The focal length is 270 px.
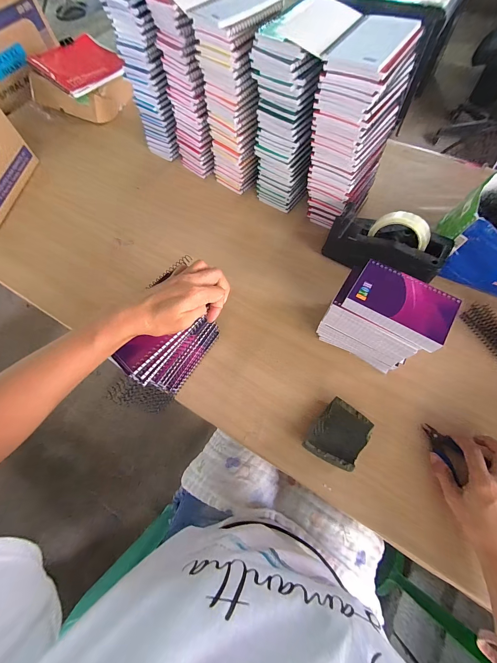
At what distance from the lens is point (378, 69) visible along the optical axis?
353mm

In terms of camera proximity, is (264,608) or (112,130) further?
(112,130)

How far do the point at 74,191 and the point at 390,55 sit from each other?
73.6cm

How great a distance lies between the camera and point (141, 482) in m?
1.277

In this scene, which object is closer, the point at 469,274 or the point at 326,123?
the point at 326,123

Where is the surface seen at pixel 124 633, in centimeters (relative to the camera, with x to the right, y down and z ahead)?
(-8.0, 19.4, 17.6)

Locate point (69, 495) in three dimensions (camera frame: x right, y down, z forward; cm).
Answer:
(-78.9, 72.4, 120.5)

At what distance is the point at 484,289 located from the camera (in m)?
0.503

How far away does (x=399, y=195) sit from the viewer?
2.125 feet

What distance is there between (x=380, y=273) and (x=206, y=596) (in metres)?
0.399

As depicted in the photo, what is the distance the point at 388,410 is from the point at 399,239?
0.291 metres

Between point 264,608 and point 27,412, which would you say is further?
point 27,412

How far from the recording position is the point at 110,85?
0.805 m

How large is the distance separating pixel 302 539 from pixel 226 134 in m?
0.801

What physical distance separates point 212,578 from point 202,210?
2.205 ft

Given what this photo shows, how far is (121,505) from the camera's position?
48.31 inches

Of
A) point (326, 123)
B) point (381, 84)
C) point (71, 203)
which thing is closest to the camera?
point (381, 84)

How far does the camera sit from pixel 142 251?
0.622 m

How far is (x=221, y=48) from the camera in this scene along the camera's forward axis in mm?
449

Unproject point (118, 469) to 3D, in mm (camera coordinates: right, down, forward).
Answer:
(-611, 649, 1285)

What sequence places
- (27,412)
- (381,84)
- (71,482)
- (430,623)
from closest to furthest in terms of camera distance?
1. (27,412)
2. (381,84)
3. (430,623)
4. (71,482)

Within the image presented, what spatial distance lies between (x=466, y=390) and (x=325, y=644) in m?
0.420

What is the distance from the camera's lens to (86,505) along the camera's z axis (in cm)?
120.2
